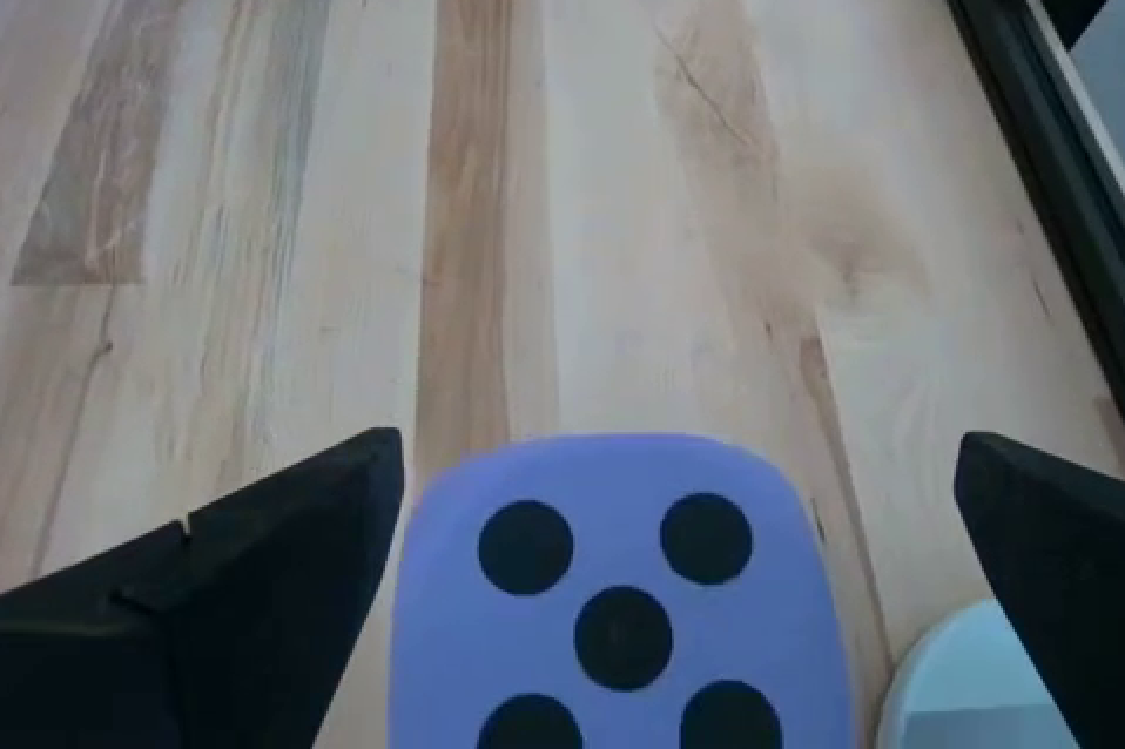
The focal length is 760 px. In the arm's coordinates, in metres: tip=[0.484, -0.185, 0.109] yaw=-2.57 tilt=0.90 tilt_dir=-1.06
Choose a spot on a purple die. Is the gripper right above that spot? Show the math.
Purple die: at (614, 621)
Going straight down, the gripper lands at: (655, 531)
Gap right in the image ≈ -0.008 m
Gap up in the image ≈ -0.015 m
Image right, in the arm's axes = (cos(yaw), sin(yaw)) = (cos(-2.57), sin(-2.57)) = (-0.841, -0.541)
Image up, in the arm's axes = (-sin(yaw), cos(yaw)) = (0.541, -0.841)
Move = gap right * image right + gap up * image up = -0.008 * (-0.841, -0.541) + (-0.015) * (0.541, -0.841) = (-0.001, 0.017) m
New position = tip + move = (0.484, -0.185) + (-0.001, 0.017) = (0.483, -0.168) m
Length of the move = sqrt((-0.001)^2 + 0.017^2) = 0.017 m
Lined up (within 0.02 m)? 0.017 < 0.02, so yes
